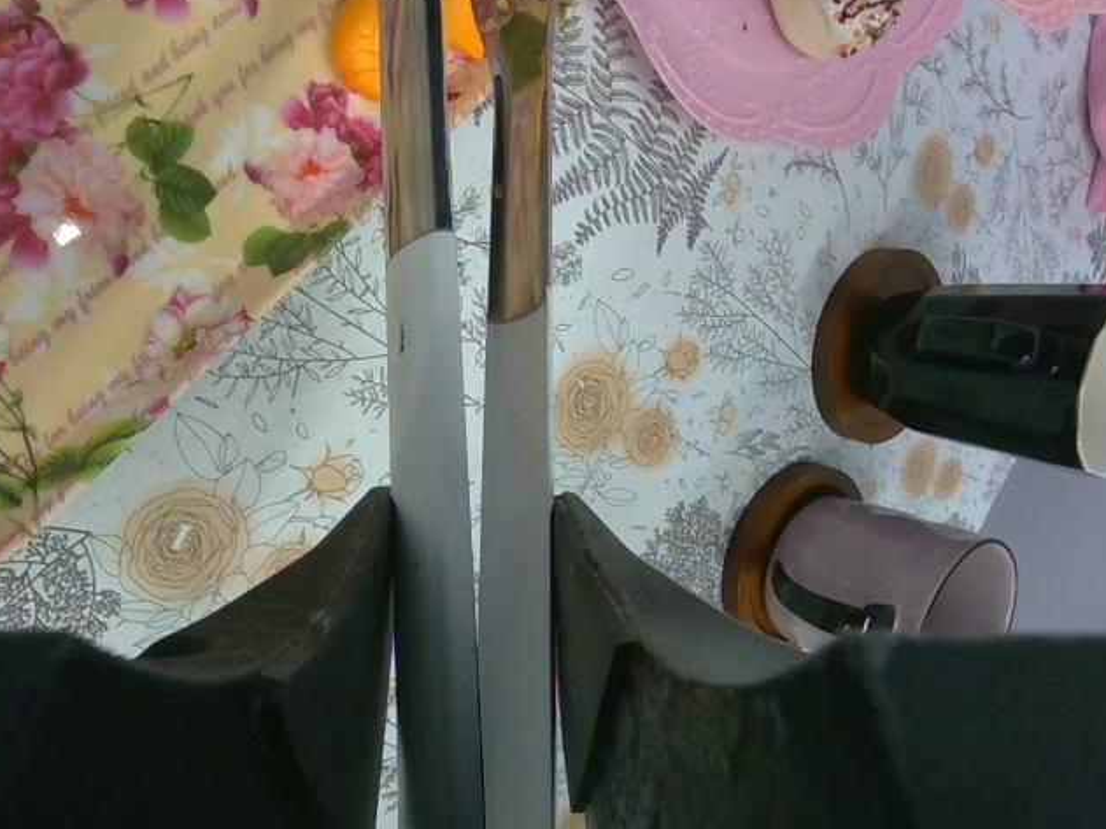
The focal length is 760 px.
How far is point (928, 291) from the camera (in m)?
0.38
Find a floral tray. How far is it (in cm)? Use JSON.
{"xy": [51, 170], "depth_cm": 20.7}
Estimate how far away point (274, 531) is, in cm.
26.6
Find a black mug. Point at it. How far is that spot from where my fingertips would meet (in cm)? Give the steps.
Where the fingertips would meet: pixel (475, 510), depth ≈ 14.9 cm
Black mug: pixel (1015, 368), depth ≈ 32.3 cm
Forward = object depth − fingertip depth = 32.3 − 14.9 = 17.4 cm
Right of the fingertips ≈ 23.2 cm
Down from the fingertips ≈ -3.9 cm
Straight-line distance = √(forward² + right² + down²) = √(17.4² + 23.2² + (-3.9)²) = 29.3 cm
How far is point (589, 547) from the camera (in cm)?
10.9
